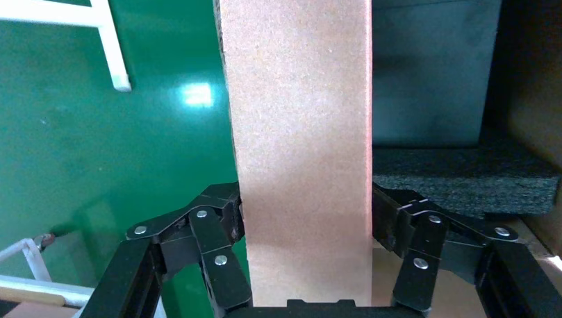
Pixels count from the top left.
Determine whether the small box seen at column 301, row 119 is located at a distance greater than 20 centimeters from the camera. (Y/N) N
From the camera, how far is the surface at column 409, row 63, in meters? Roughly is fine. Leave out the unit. 0.38
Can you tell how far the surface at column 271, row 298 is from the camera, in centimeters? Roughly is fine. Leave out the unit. 15
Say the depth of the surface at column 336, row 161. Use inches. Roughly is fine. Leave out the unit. 5
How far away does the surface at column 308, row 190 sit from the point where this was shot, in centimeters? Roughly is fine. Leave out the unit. 13
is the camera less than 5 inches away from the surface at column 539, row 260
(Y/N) N
